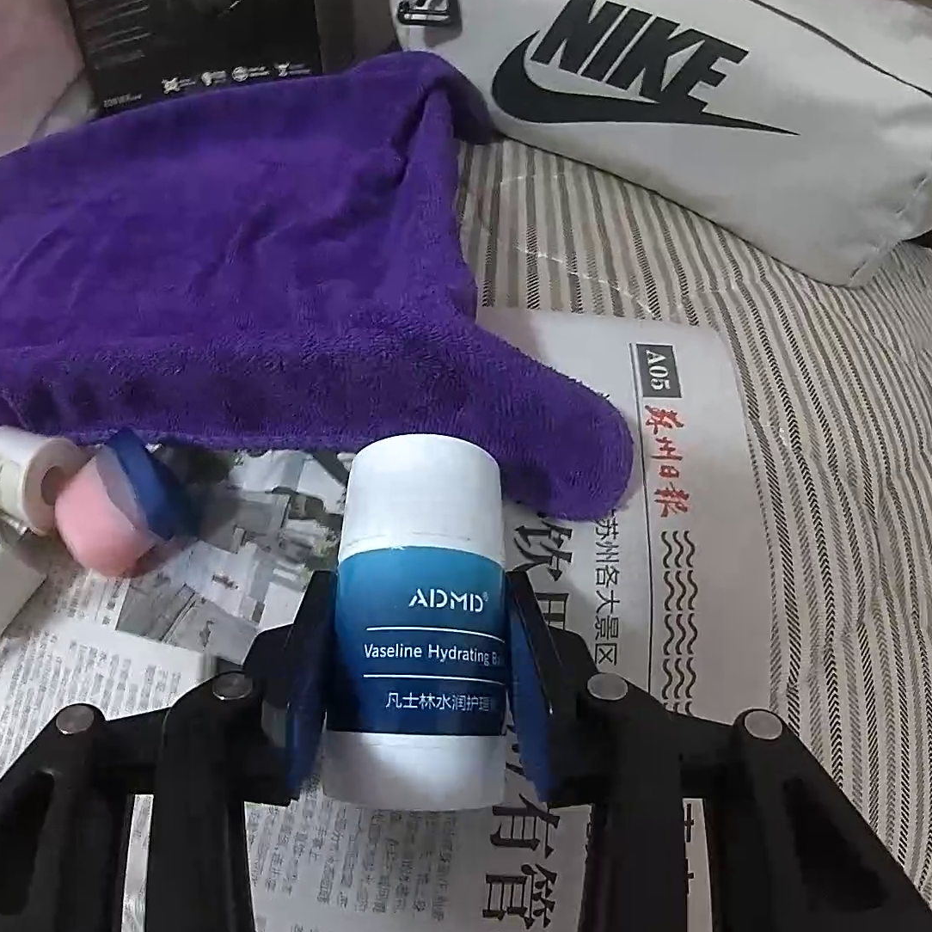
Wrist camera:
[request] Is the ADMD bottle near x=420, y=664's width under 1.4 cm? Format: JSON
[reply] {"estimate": false}
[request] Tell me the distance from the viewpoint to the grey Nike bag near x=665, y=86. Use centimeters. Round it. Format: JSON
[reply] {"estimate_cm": 17}
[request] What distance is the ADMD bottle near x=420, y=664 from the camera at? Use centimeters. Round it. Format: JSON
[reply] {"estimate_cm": 8}
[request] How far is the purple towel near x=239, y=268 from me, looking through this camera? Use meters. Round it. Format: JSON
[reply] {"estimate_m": 0.19}
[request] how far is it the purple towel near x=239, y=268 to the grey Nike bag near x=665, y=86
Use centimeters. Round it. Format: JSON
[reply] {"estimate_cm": 20}
